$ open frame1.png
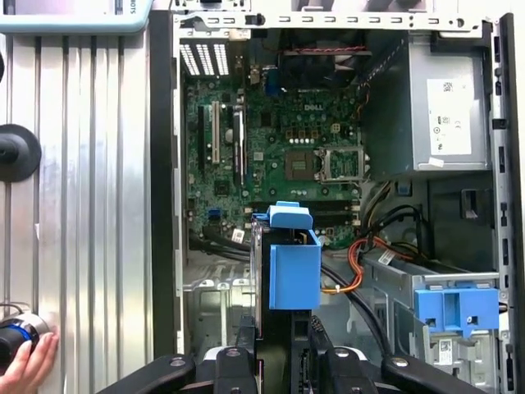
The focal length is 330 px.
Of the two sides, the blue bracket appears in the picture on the right.
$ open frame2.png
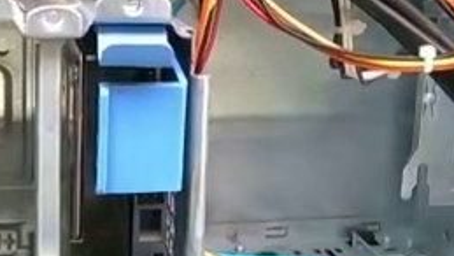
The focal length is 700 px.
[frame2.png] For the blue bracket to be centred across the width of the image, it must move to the right.
